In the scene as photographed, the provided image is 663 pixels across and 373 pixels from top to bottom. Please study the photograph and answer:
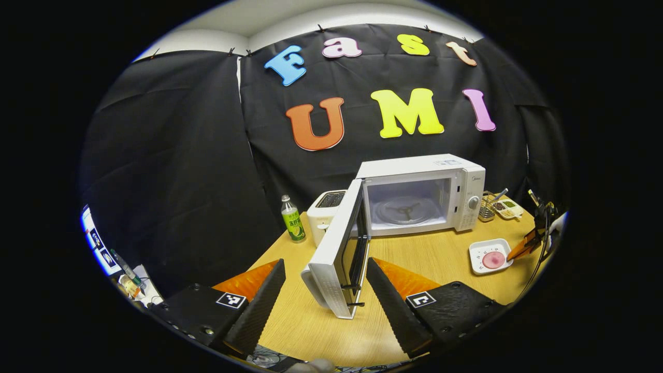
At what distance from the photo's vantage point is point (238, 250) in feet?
2.415

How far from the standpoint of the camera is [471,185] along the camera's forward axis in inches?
13.43

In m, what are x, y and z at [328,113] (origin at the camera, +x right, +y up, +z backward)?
(-0.012, 0.414, -0.726)

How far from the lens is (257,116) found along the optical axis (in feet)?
2.487

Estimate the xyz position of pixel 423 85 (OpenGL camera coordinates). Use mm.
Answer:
(478, 604, -592)

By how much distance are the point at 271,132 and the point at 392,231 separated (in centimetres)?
76.3

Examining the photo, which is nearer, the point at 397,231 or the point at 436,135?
the point at 397,231

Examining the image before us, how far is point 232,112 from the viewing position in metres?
0.673

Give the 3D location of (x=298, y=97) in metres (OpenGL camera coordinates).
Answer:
(-0.166, 0.531, -0.718)

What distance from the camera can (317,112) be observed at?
73.0cm

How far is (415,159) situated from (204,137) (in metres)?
0.935

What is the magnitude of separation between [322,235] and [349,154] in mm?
469

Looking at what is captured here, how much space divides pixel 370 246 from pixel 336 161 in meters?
0.478

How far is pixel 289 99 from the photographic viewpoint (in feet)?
2.373

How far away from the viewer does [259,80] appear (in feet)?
2.275

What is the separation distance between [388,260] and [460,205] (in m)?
0.286

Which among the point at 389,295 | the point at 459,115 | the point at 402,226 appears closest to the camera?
the point at 389,295

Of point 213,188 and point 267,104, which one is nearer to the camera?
point 213,188

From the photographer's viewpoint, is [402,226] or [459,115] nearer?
[402,226]

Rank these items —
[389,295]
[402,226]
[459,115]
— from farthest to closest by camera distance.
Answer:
[459,115] > [402,226] > [389,295]

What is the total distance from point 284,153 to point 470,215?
85.0cm

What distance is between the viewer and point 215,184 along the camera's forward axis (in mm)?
654

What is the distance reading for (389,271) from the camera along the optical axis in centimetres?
11.2
